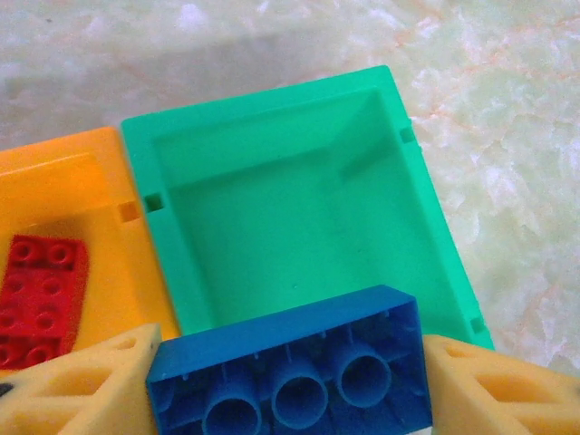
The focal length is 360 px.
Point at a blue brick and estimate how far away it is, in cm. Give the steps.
Pixel: (333, 366)
Edge pixels: (149, 391), (423, 355)
Size in the image = √((423 − 149)² + (391 − 355)²) = 276 px
True size ≈ 6.3 cm
Depth = focal length × true size ÷ size in the image = 360 × 6.3 ÷ 276 = 8.2 cm
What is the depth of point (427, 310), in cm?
17.7
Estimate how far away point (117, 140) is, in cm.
13.6
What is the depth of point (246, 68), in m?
0.23
